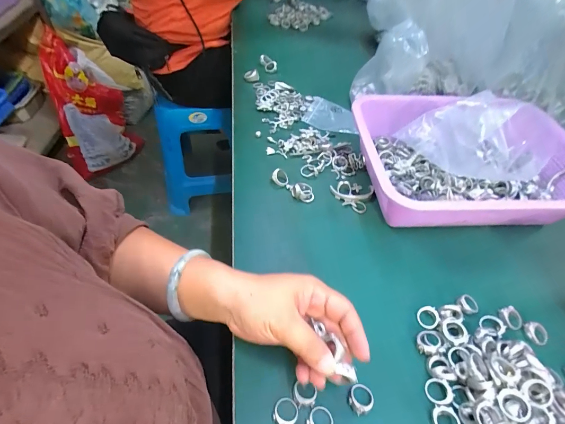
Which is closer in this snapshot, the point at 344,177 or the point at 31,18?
the point at 344,177

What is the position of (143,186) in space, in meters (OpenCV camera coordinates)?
(-0.657, -0.119, 1.402)

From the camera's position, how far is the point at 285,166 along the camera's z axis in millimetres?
463

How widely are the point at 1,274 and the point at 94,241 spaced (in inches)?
4.25

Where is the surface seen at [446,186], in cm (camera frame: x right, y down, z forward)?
(22.2, -3.5, 40.1)

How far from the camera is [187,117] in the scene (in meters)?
0.965

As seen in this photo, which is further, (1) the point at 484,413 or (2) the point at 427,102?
(2) the point at 427,102

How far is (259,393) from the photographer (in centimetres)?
26.6

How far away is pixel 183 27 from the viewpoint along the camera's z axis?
76.5cm

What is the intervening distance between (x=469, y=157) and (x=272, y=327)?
380 mm

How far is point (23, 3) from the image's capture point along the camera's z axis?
104.6cm

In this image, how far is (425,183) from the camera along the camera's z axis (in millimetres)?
418

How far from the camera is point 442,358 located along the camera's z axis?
29.0cm

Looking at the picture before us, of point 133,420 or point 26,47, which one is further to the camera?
point 26,47

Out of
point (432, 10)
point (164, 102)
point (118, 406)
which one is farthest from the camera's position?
point (164, 102)

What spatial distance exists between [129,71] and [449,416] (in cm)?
155.1

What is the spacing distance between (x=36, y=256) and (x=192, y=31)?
79.0cm

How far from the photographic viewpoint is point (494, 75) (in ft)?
1.658

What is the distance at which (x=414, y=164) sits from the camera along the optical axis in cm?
43.7

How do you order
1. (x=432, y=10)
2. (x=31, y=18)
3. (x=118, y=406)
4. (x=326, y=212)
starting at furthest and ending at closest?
(x=31, y=18), (x=432, y=10), (x=326, y=212), (x=118, y=406)

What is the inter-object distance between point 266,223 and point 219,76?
70.3 centimetres

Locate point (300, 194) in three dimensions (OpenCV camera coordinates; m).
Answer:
(0.025, -0.025, 0.409)

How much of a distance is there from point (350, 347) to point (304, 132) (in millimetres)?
365
